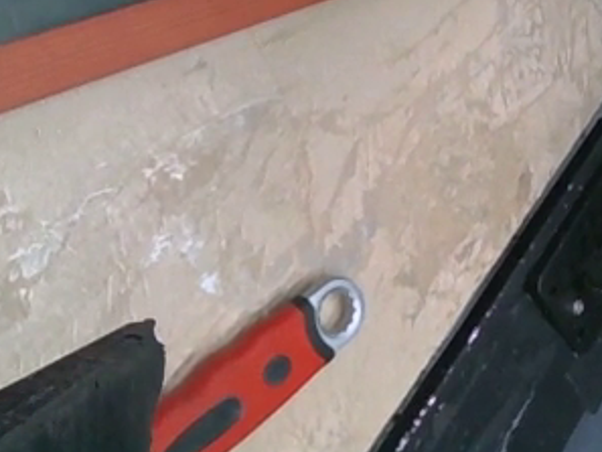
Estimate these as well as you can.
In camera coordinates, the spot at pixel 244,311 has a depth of 377 millimetres.
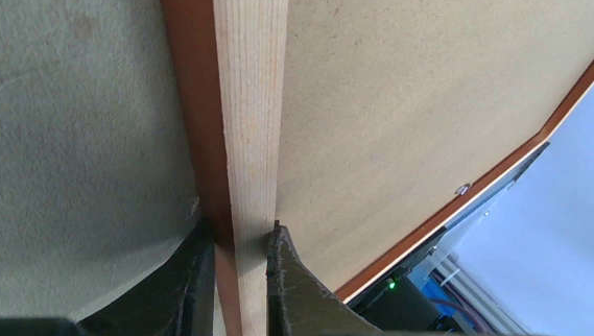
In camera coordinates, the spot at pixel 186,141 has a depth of 108 millimetres.
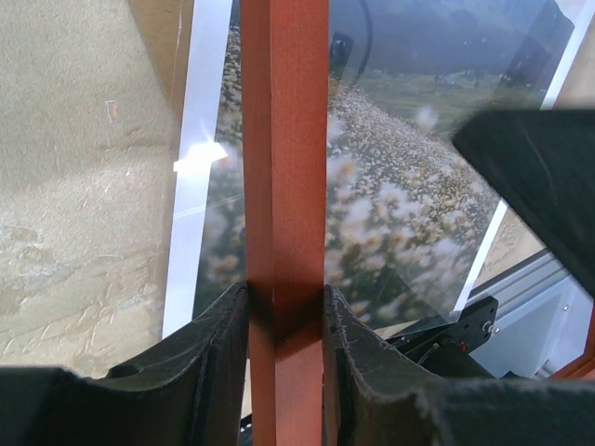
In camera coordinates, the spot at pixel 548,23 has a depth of 277 millimetres.
